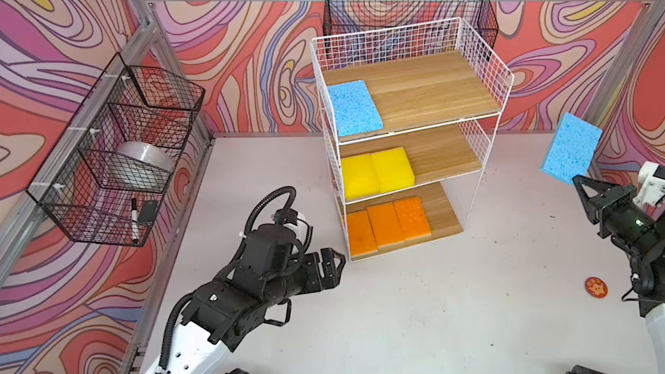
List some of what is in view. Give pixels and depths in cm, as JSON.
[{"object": "yellow sponge near shelf", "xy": [360, 179], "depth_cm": 77.9}, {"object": "yellow sponge", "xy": [392, 167], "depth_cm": 79.4}, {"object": "orange sponge with pale back", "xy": [363, 242], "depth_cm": 96.2}, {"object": "orange sponge", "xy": [411, 214], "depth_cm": 101.0}, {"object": "red star button badge", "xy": [593, 285], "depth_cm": 92.4}]
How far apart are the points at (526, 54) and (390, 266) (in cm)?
67.6
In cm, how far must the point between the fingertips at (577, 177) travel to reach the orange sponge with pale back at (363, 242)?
49.3
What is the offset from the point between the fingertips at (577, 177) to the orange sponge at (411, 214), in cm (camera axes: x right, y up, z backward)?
-27.8, -9.8, -28.7
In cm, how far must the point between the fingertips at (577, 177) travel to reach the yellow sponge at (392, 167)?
34.3
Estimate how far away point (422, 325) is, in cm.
86.4
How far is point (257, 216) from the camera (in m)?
0.550
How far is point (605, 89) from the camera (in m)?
1.153
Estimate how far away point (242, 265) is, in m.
0.551
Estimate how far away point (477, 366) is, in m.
0.806
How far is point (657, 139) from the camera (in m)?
0.955
